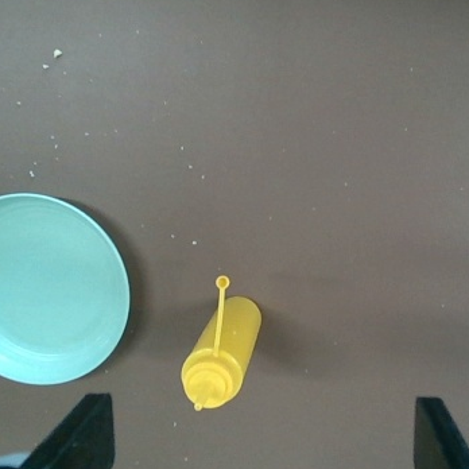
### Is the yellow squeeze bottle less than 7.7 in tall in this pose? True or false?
true

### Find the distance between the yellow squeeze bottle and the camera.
15.5 in

